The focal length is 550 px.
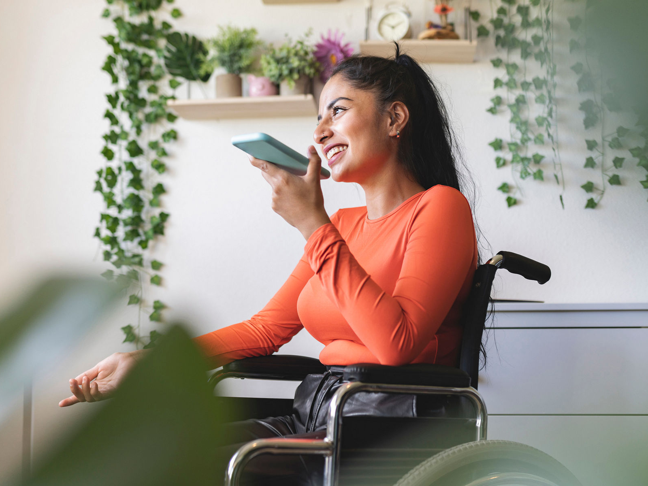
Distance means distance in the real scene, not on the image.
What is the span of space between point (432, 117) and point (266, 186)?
1323mm

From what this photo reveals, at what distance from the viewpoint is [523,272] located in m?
0.95

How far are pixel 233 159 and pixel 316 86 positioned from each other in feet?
1.58

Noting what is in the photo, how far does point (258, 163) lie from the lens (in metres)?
0.86

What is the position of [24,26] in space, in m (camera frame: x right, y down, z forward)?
(-1.37, -0.99, 2.53)

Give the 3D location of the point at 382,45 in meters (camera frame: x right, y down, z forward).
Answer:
(0.24, -0.79, 2.22)

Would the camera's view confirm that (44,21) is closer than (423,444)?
No

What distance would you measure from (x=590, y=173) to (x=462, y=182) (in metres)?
1.01

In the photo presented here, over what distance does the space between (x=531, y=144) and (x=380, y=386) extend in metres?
1.83

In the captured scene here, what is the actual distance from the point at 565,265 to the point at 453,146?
0.73 m

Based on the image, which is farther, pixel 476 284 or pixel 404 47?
pixel 404 47

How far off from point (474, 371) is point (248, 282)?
5.22 ft

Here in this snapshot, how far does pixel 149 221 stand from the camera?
248 centimetres

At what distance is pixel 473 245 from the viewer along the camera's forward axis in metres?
1.02

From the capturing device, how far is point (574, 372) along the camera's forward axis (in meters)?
1.70

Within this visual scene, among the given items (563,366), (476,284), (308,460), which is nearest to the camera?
(308,460)

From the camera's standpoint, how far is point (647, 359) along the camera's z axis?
168cm

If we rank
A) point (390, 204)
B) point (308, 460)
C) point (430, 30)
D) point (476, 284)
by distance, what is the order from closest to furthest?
point (308, 460) → point (476, 284) → point (390, 204) → point (430, 30)

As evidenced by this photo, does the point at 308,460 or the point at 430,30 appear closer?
the point at 308,460

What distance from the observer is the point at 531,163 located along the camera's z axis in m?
2.26

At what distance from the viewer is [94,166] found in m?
2.53

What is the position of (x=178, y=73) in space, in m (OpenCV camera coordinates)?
(-0.64, -0.74, 2.42)

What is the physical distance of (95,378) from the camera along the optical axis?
26 centimetres
